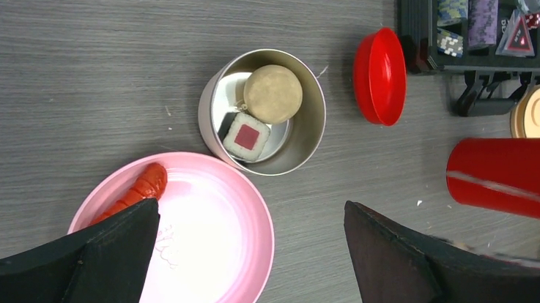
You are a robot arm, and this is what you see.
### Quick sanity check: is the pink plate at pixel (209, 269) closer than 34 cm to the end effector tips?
Yes

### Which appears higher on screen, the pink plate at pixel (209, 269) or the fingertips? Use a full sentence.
In the shot, the fingertips appear higher than the pink plate at pixel (209, 269).

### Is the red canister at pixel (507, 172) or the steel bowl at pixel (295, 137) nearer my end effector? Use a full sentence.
Of the red canister at pixel (507, 172) and the steel bowl at pixel (295, 137), the fingers are closer to the steel bowl.

